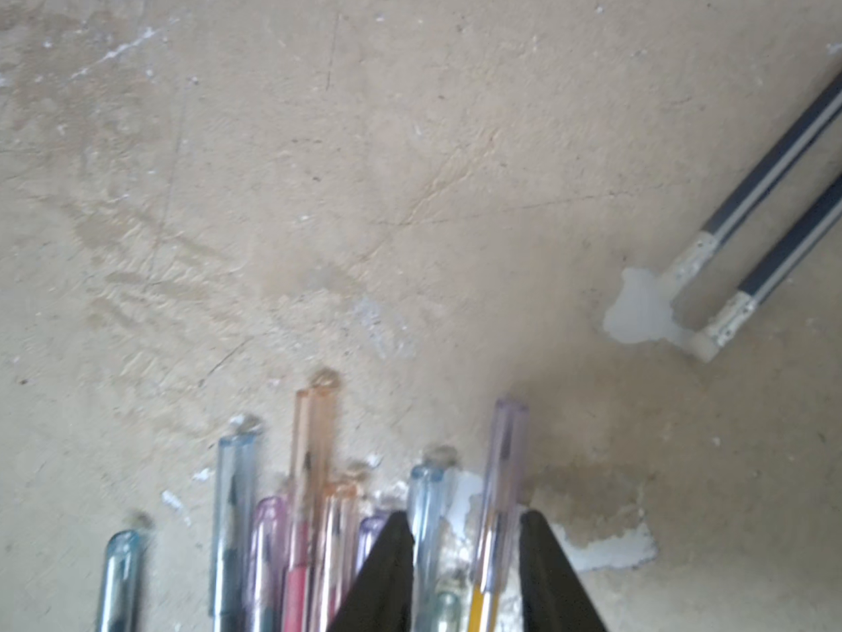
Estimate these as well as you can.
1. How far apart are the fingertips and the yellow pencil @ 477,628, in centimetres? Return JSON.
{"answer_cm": 5.0}
